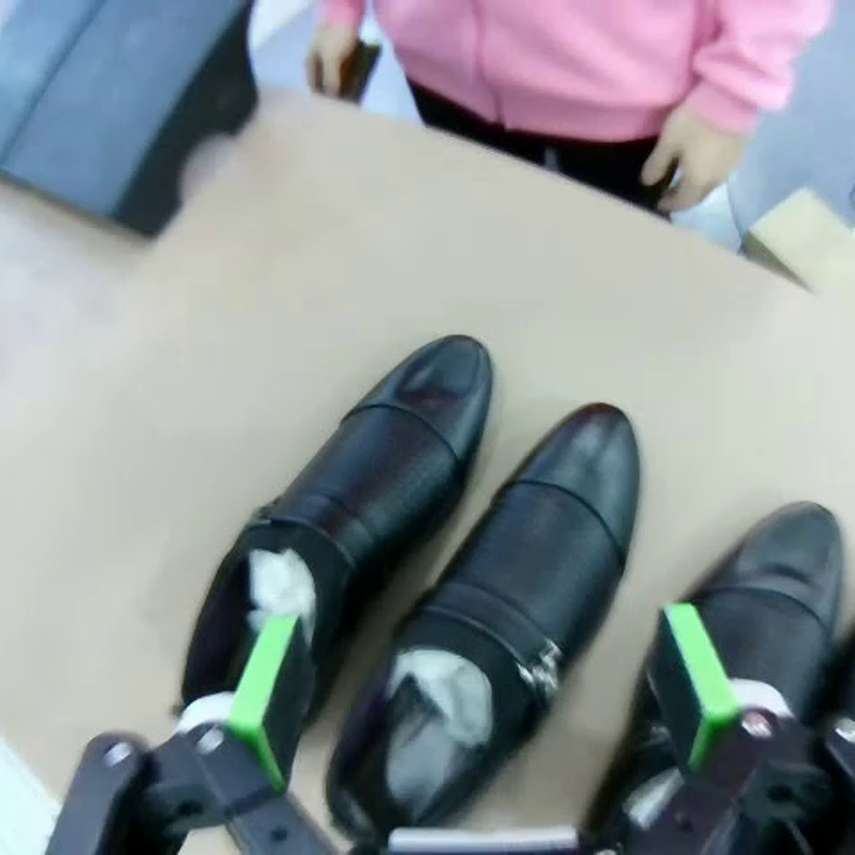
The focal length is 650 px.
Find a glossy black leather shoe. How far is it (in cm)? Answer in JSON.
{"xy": [465, 684], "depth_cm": 27.2}
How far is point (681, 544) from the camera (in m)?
0.37
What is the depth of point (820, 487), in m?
0.37
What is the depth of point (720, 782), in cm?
7.8
